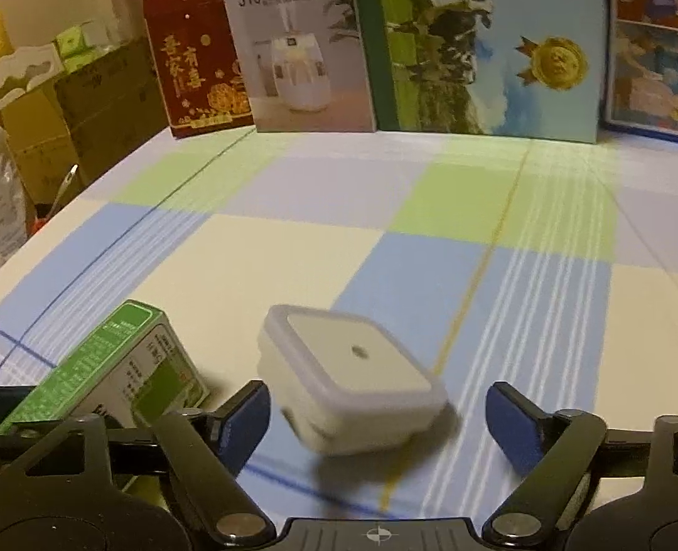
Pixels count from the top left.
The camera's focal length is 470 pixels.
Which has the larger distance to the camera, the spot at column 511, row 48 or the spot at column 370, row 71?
spot at column 370, row 71
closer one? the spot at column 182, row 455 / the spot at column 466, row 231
spot at column 182, row 455
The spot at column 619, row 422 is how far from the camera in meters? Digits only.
0.170
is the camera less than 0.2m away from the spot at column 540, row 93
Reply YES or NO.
NO
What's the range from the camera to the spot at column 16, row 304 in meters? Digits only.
0.329
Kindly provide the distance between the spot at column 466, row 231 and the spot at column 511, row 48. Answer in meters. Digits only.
0.167
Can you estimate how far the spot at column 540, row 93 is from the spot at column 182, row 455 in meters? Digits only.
0.372
